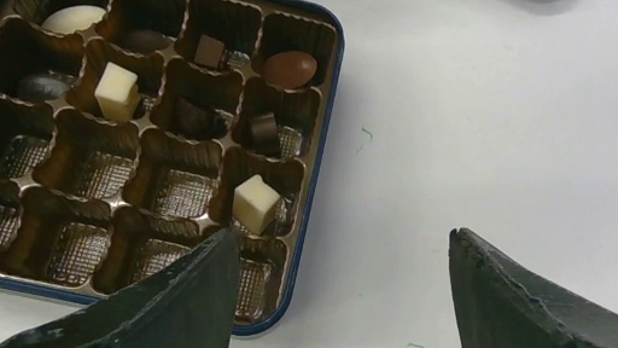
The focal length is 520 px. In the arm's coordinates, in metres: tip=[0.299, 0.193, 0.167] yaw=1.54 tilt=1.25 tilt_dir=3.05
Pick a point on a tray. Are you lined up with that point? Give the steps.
Tray: pixel (47, 201)
Where the gripper would land if lowered vertically: (293, 304)
Offset right in the image ~ -0.127 m
Offset up in the image ~ 0.043 m
Image right, in the arm's axes = (cos(yaw), sin(yaw)) = (cos(1.54), sin(1.54)) = (0.031, 1.000)
Image up, in the arm's axes = (-sin(yaw), cos(yaw)) = (-1.000, 0.031)
Move = offset right * image right + offset up * image up = -0.127 * (0.031, 1.000) + 0.043 * (-1.000, 0.031) = (-0.047, -0.126) m
New position = tip + move = (0.299, 0.193) + (-0.047, -0.126) = (0.252, 0.067) m
Length of the move = sqrt((-0.047)**2 + (-0.126)**2) = 0.134 m
Lined up (within 0.02 m)? 0.134 >= 0.02, so no
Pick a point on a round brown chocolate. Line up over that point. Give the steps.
Round brown chocolate: pixel (289, 68)
Where the gripper would land if lowered vertically: (293, 304)
Offset right in the image ~ -0.011 m
Offset up in the image ~ 0.139 m
Image right, in the arm's axes = (cos(yaw), sin(yaw)) = (cos(1.54), sin(1.54)) = (0.031, 1.000)
Image up, in the arm's axes = (-sin(yaw), cos(yaw)) = (-1.000, 0.031)
Move = offset right * image right + offset up * image up = -0.011 * (0.031, 1.000) + 0.139 * (-1.000, 0.031) = (-0.139, -0.007) m
New position = tip + move = (0.299, 0.193) + (-0.139, -0.007) = (0.160, 0.186) m
Length of the move = sqrt((-0.139)**2 + (-0.007)**2) = 0.139 m
Already lined up (within 0.02 m)? 0.139 >= 0.02, so no
